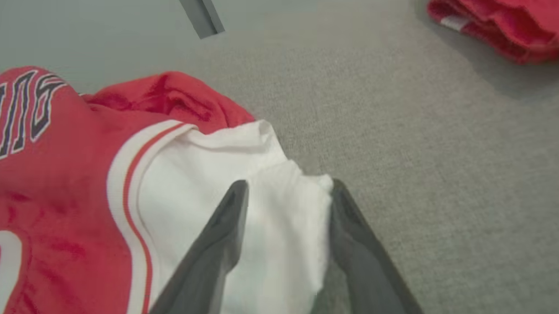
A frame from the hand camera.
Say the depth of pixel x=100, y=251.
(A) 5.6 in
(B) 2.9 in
A

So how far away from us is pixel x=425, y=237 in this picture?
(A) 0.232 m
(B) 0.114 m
B

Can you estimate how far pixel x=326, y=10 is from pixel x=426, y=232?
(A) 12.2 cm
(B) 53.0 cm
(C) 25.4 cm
C

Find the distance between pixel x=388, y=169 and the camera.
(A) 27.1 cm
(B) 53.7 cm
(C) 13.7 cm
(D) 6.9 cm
C

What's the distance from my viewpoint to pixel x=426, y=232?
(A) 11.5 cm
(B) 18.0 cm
A

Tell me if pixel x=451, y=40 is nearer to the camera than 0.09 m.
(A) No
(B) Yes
A

